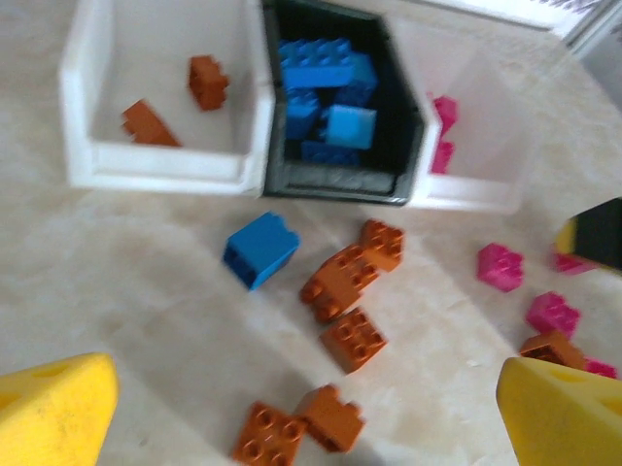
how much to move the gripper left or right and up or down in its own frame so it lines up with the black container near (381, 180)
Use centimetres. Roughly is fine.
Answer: Move 6 centimetres to the right and 2 centimetres down.
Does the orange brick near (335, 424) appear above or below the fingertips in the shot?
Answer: In the shot, the orange brick near (335, 424) is below the fingertips.
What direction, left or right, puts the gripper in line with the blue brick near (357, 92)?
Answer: Looks like right.
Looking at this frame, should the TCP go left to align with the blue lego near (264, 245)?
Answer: Yes
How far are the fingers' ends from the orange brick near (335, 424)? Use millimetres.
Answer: My estimate: 134 millimetres.
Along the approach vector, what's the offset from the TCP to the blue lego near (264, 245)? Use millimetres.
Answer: Approximately 152 millimetres.
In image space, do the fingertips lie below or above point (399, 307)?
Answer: In the picture, the fingertips are below point (399, 307).
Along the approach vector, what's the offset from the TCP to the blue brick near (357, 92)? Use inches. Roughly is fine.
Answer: Estimated 11 inches.
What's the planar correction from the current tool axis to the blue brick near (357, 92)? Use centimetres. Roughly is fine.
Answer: The alignment correction needed for the blue brick near (357, 92) in the gripper frame is 4 centimetres to the right and 4 centimetres up.
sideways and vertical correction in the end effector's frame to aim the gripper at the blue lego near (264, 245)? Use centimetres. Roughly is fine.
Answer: The sideways and vertical offset from the gripper's axis to the blue lego near (264, 245) is 3 centimetres to the left and 4 centimetres down.
